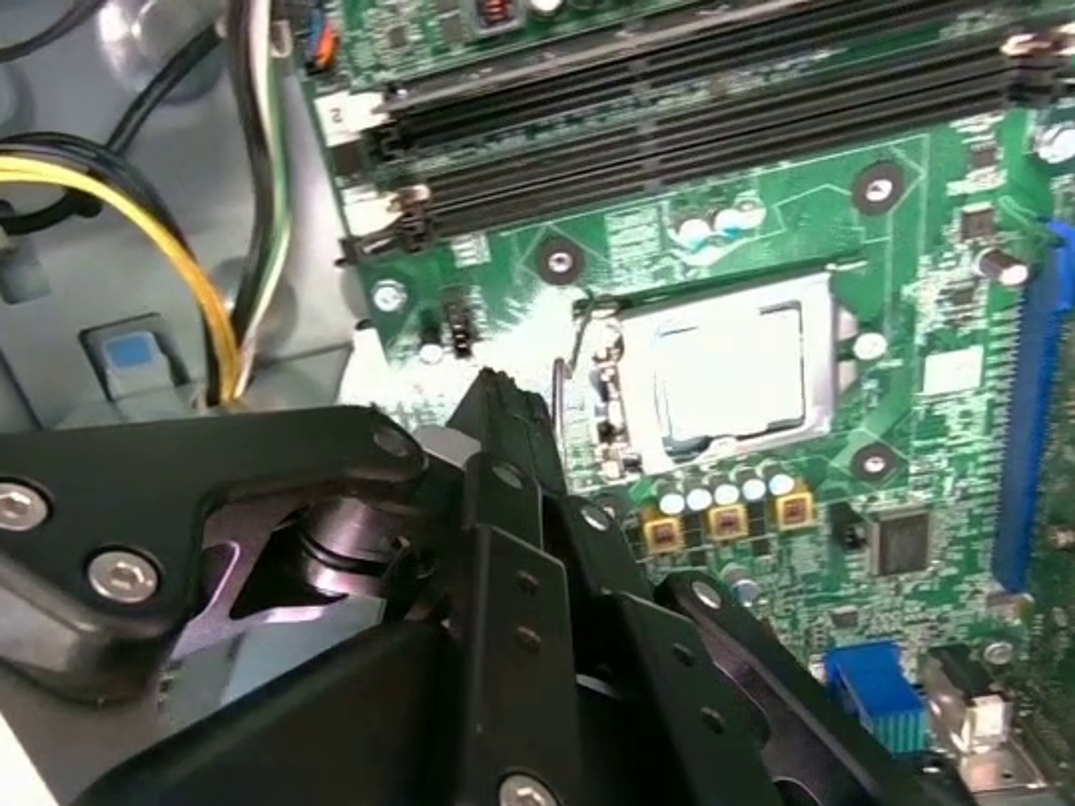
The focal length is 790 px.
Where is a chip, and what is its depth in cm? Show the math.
Pixel: (904, 533)
Edge pixels: (870, 542), (930, 542)
Size in the image = 930 - 870 = 60 px
Actual size ≈ 1.7 cm
Depth = focal length × actual size / size in the image = 790 × 1.7 / 60 = 22.4 cm
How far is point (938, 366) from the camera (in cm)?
20.5
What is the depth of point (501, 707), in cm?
7.2
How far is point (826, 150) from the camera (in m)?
0.181
